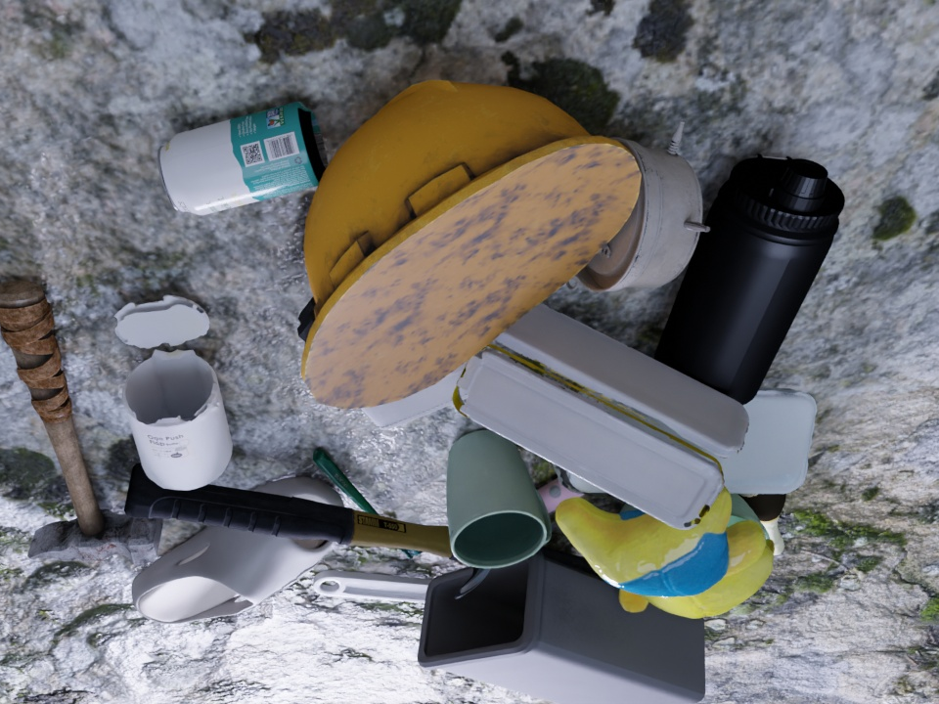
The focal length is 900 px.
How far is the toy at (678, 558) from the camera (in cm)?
76.6
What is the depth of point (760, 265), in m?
0.626
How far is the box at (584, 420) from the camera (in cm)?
67.7
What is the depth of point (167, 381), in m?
0.666
